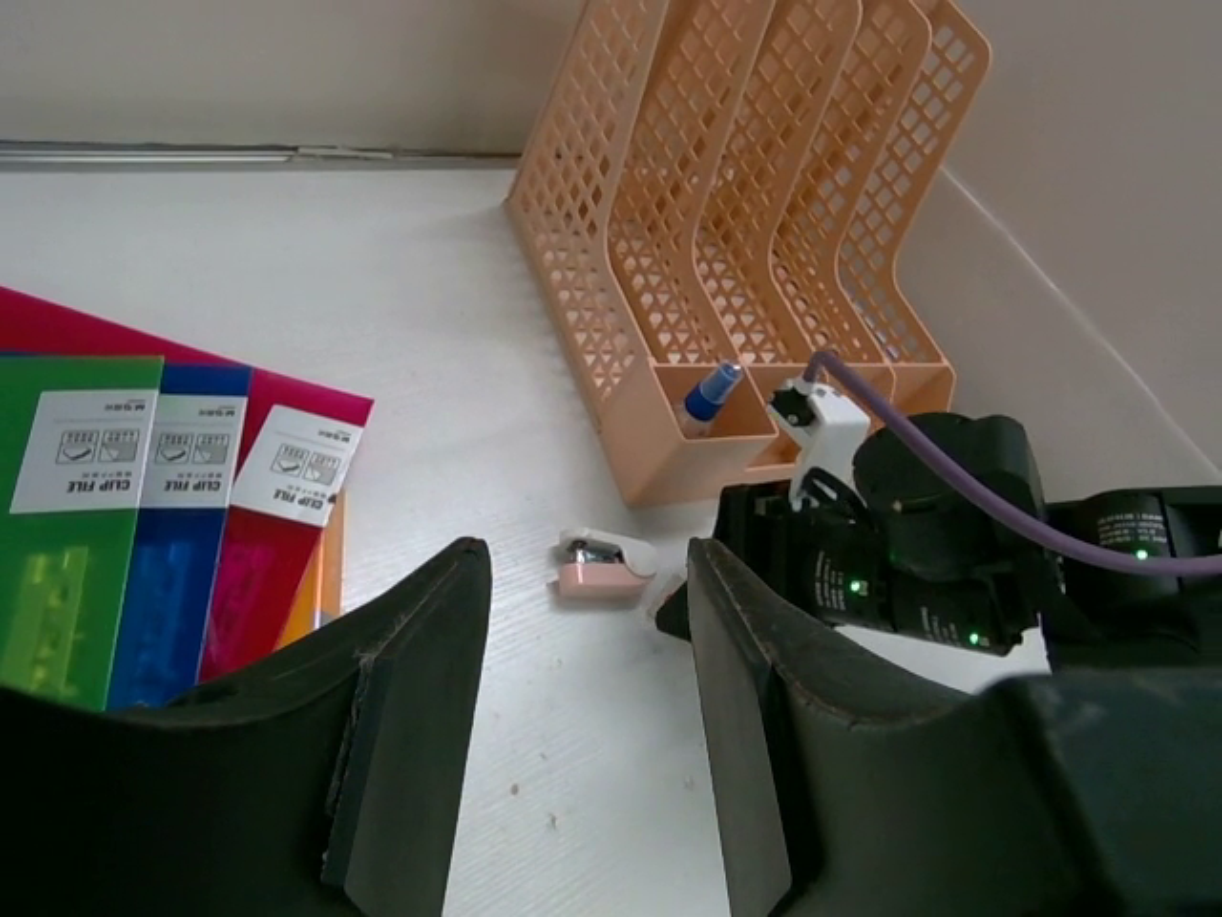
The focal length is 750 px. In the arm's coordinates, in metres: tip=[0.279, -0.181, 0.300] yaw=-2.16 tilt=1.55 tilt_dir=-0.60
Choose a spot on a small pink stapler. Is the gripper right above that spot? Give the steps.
Small pink stapler: at (604, 564)
Spot straight below the gripper: (368, 841)
Gap right in the image ≈ 0.112 m
Gap up in the image ≈ 0.166 m
Image right, in the arm's axes = (cos(yaw), sin(yaw)) = (cos(-2.16), sin(-2.16)) = (-0.556, -0.831)
Image up, in the arm's axes = (-sin(yaw), cos(yaw)) = (0.831, -0.556)
Move = gap right × image right + gap up × image up = 0.112 × (-0.556, -0.831) + 0.166 × (0.831, -0.556) = (0.076, -0.185) m
New position = tip + move = (0.279, -0.181) + (0.076, -0.185) = (0.355, -0.366) m
Length of the move = √(0.076² + (-0.185)²) = 0.200 m
Lined up (within 0.02 m)? 0.200 ≥ 0.02, so no
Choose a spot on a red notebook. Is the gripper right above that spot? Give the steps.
Red notebook: at (302, 425)
Spot straight below the gripper: (368, 841)
Gap right in the image ≈ -0.084 m
Gap up in the image ≈ 0.208 m
Image right, in the arm's axes = (cos(yaw), sin(yaw)) = (cos(-2.16), sin(-2.16)) = (-0.556, -0.831)
Image up, in the arm's axes = (-sin(yaw), cos(yaw)) = (0.831, -0.556)
Move = gap right × image right + gap up × image up = -0.084 × (-0.556, -0.831) + 0.208 × (0.831, -0.556) = (0.220, -0.046) m
New position = tip + move = (0.279, -0.181) + (0.220, -0.046) = (0.499, -0.227) m
Length of the move = √(0.220² + (-0.046)²) = 0.225 m
Lined up (within 0.02 m)? 0.225 ≥ 0.02, so no
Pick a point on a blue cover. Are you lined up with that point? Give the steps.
Blue cover: at (176, 554)
Spot straight below the gripper: (368, 841)
Gap right in the image ≈ -0.119 m
Gap up in the image ≈ 0.110 m
Image right, in the arm's axes = (cos(yaw), sin(yaw)) = (cos(-2.16), sin(-2.16)) = (-0.556, -0.831)
Image up, in the arm's axes = (-sin(yaw), cos(yaw)) = (0.831, -0.556)
Move = gap right × image right + gap up × image up = -0.119 × (-0.556, -0.831) + 0.110 × (0.831, -0.556) = (0.158, 0.038) m
New position = tip + move = (0.279, -0.181) + (0.158, 0.038) = (0.437, -0.143) m
Length of the move = √(0.158² + 0.038²) = 0.163 m
Lined up (within 0.02 m)? 0.163 ≥ 0.02, so no
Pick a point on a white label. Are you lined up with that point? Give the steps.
White label: at (86, 447)
Spot straight below the gripper: (368, 841)
Gap right in the image ≈ -0.172 m
Gap up in the image ≈ 0.151 m
Image right, in the arm's axes = (cos(yaw), sin(yaw)) = (cos(-2.16), sin(-2.16)) = (-0.556, -0.831)
Image up, in the arm's axes = (-sin(yaw), cos(yaw)) = (0.831, -0.556)
Move = gap right × image right + gap up × image up = -0.172 × (-0.556, -0.831) + 0.151 × (0.831, -0.556) = (0.221, 0.059) m
New position = tip + move = (0.279, -0.181) + (0.221, 0.059) = (0.500, -0.122) m
Length of the move = √(0.221² + 0.059²) = 0.229 m
Lined up (within 0.02 m)? 0.229 ≥ 0.02, so no
